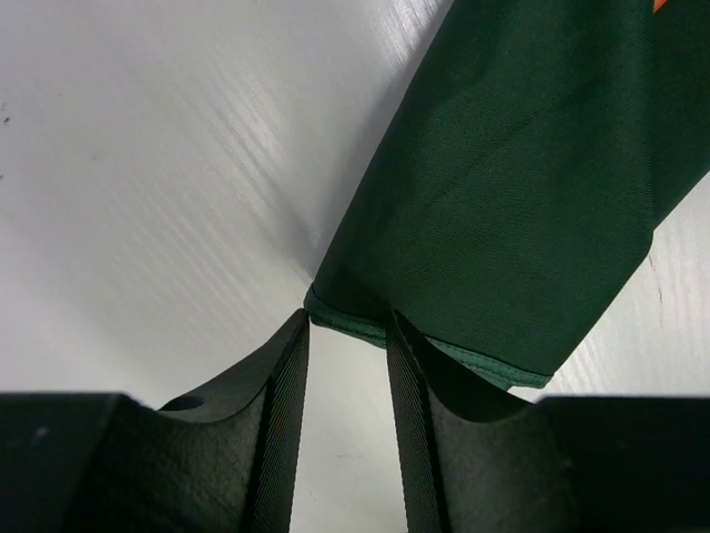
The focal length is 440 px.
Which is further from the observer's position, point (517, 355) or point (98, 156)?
point (517, 355)

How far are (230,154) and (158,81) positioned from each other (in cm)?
2.8

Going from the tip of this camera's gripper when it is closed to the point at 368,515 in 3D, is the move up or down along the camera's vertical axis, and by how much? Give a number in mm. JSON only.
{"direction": "down", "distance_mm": 130}

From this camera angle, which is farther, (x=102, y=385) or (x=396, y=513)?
(x=396, y=513)

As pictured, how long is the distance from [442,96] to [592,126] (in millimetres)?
43

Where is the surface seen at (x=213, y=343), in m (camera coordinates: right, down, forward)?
(-0.060, 0.031, 0.182)

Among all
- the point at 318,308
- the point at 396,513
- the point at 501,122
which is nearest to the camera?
the point at 501,122

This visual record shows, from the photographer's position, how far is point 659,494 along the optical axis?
0.097ft

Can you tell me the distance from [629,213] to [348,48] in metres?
0.097

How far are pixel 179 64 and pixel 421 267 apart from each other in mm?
93

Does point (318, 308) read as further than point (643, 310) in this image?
No

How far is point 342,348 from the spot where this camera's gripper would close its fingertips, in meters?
0.038

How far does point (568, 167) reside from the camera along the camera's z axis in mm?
125

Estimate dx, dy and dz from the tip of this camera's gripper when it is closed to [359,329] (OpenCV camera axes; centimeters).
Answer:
(0.5, 0.2, 0.1)

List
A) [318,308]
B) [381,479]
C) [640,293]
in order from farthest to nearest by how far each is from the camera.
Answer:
1. [381,479]
2. [640,293]
3. [318,308]

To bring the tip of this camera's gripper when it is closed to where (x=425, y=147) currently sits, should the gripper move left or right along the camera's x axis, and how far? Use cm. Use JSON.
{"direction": "right", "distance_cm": 2.3}

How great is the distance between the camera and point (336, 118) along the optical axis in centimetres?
13.3

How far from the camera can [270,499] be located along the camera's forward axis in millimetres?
71

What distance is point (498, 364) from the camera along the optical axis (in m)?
0.160

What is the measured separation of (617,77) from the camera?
4.46 inches

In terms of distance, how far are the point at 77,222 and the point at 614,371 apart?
0.747ft

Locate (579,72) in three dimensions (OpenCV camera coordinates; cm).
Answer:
(5.9, -5.1, 11.3)

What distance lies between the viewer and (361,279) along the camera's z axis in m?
0.143

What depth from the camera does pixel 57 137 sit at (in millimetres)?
135

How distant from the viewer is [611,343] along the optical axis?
0.186 metres

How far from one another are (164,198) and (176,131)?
0.024m

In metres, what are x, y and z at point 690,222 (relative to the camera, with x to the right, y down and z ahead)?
(0.120, -0.017, 0.154)
